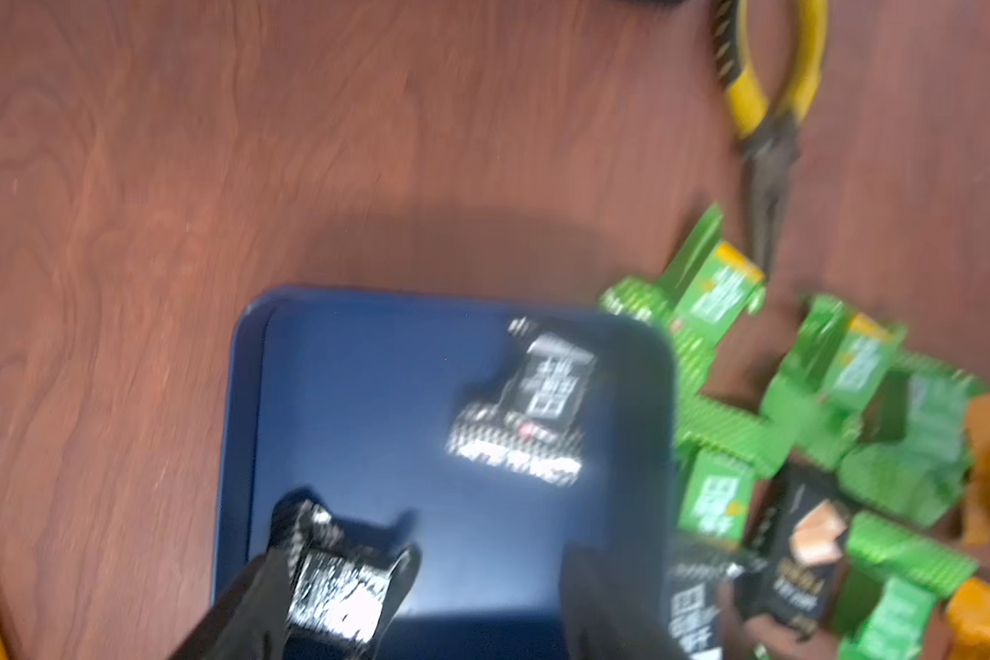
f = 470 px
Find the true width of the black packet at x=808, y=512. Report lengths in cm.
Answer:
Approximately 5.0 centimetres.
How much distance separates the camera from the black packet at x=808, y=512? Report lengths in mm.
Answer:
Close to 253 millimetres.
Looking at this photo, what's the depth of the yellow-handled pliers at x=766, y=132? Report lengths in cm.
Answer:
I'd estimate 25.5 centimetres.
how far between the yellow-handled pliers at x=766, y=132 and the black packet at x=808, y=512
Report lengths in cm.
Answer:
Just about 19.4 centimetres.
